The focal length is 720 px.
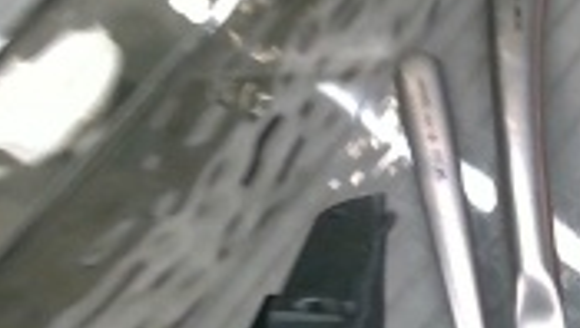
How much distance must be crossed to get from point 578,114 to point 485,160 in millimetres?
28

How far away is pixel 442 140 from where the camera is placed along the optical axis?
0.608ft

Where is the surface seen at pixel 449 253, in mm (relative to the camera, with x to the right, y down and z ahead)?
(40, 22, 176)

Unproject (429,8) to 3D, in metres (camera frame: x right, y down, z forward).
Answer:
(0.039, -0.043, 0.197)

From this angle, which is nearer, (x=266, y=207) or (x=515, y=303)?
(x=515, y=303)

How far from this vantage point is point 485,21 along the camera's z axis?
19.6 cm

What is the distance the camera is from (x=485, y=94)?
0.621ft

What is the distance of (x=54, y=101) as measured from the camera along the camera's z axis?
0.466ft

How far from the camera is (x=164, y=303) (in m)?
0.18

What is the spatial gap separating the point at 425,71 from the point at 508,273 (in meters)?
0.06

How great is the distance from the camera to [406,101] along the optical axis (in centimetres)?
19.2

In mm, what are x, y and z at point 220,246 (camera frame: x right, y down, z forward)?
(-16, 20, 182)

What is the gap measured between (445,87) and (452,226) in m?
0.04

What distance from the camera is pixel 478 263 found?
17.4 centimetres

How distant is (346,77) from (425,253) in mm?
49

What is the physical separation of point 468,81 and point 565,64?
27mm

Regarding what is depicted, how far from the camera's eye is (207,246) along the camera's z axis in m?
0.18

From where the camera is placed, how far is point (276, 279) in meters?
0.19
